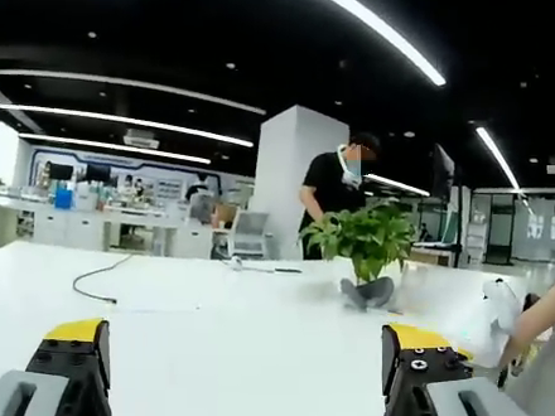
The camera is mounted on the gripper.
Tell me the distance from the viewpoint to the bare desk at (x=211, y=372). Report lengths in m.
0.343 m
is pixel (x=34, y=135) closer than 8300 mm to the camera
yep
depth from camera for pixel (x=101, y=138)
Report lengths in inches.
186.0 in
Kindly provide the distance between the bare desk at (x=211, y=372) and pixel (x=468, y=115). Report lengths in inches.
160.8 in
